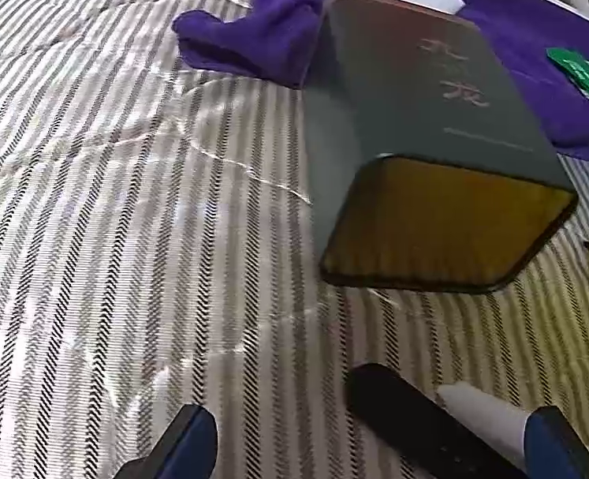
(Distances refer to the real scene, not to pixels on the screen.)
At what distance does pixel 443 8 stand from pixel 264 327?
0.711 feet

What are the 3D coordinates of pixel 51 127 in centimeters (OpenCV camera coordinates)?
(-11.2, -5.2, 19.8)

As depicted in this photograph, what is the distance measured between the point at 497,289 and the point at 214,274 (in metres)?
0.111

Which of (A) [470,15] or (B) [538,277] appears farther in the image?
(A) [470,15]

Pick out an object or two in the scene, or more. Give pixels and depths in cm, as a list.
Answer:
- black strip (444, 447): 13.6 cm

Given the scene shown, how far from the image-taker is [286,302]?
165mm

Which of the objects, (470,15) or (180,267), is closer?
(180,267)

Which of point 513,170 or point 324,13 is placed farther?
point 324,13

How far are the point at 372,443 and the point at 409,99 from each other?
108 millimetres

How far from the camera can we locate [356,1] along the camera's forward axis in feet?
0.628

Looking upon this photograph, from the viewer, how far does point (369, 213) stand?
0.146 meters

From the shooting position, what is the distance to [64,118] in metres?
0.202

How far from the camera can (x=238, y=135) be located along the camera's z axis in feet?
0.705

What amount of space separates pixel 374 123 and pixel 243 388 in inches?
3.45

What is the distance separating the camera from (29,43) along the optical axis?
0.776 feet

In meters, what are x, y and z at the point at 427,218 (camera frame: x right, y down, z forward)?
(0.041, -0.007, 0.148)

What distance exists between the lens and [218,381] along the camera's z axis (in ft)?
0.469

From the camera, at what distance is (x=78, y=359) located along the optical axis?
138 mm
